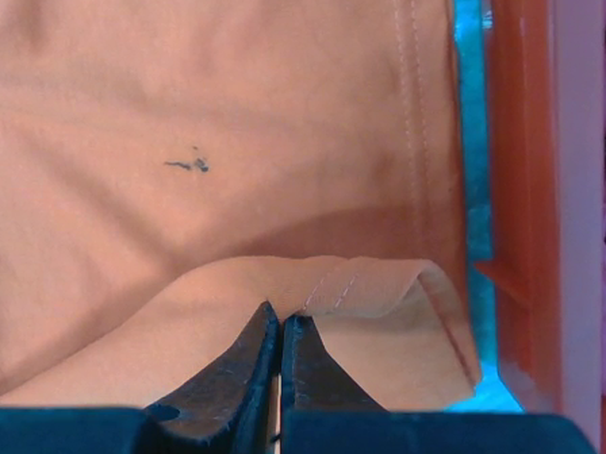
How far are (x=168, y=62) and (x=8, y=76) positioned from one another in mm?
53

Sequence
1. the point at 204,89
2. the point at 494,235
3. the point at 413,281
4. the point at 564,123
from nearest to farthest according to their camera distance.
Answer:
the point at 564,123, the point at 413,281, the point at 204,89, the point at 494,235

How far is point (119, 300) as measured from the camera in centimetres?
20.2

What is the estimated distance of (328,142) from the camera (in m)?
0.197

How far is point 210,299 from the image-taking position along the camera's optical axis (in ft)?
0.618

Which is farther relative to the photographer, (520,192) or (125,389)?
(125,389)

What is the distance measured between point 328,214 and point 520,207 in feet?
0.223

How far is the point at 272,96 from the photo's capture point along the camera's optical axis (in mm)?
191

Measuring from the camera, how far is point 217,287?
18.8 centimetres

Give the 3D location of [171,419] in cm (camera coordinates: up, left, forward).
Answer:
(-2.6, 1.8, 7.0)

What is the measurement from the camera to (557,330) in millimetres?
139

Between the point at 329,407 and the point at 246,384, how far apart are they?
17mm

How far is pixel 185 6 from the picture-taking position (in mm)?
181

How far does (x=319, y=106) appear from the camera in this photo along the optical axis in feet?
0.635

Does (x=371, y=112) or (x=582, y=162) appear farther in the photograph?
(x=371, y=112)

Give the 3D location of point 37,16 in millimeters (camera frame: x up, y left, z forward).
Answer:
(69, 88, 177)

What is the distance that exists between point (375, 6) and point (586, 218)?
0.104 metres

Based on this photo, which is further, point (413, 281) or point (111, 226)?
point (111, 226)

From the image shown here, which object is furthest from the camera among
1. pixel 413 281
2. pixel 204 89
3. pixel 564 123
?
pixel 204 89

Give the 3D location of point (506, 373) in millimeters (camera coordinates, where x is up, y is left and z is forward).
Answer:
(-60, -83, 213)

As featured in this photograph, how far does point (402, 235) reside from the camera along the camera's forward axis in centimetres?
20.8

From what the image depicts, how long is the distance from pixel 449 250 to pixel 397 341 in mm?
46

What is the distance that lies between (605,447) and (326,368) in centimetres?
14.2
